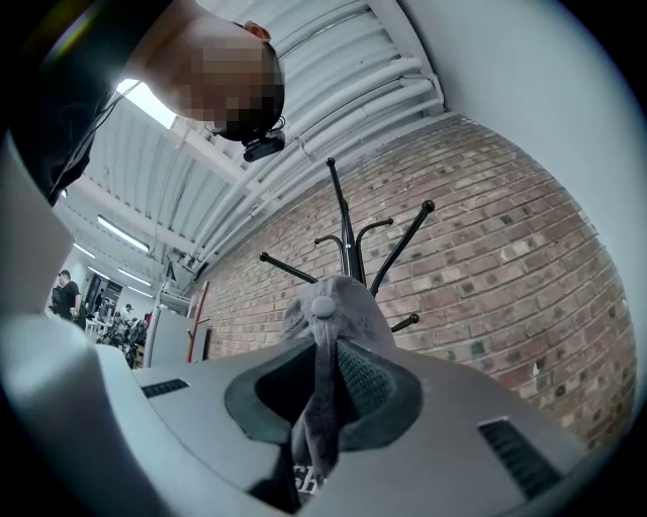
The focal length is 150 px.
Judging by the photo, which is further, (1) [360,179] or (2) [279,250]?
(2) [279,250]

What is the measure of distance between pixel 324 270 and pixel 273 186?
93.9cm

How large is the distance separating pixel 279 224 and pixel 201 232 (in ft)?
3.955

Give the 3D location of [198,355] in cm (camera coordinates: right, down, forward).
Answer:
(-121.4, 93.7, 105.2)

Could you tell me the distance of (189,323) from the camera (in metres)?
1.102

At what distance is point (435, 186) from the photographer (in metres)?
0.565

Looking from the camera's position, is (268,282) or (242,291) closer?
(268,282)

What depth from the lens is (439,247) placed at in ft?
1.513

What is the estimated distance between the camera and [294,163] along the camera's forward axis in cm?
103.1

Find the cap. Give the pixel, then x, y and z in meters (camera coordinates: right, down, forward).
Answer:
(339, 304), at (0.010, 0.036, 0.114)

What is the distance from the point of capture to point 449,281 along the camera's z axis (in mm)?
401

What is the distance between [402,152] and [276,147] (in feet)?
2.965

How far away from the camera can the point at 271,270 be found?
1.016 metres

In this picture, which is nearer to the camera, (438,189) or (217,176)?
(438,189)

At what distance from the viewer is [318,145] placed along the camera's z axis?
92.5cm

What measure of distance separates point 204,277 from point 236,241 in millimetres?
1280

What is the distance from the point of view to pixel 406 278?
0.490m

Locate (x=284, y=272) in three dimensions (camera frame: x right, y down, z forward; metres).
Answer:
(-0.254, 0.087, 0.917)
